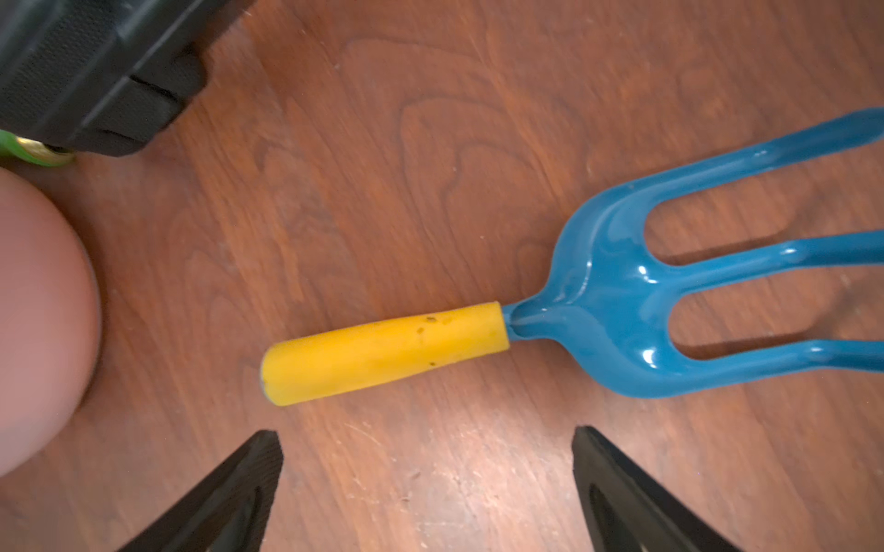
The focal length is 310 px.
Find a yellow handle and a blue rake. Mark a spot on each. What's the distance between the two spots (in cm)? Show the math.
Yellow handle: at (382, 353), depth ≈ 12.0 cm
Blue rake: at (617, 311), depth ≈ 11.2 cm
Difference in the image plane ≈ 8.7 cm
Depth difference = 12.0 − 11.2 = 0.8 cm
Distance = √(difference in the image plane² + depth difference²) = √(8.7² + 0.8²) = 8.7 cm
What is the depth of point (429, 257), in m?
0.14
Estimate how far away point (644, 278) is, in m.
0.11
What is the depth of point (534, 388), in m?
0.13
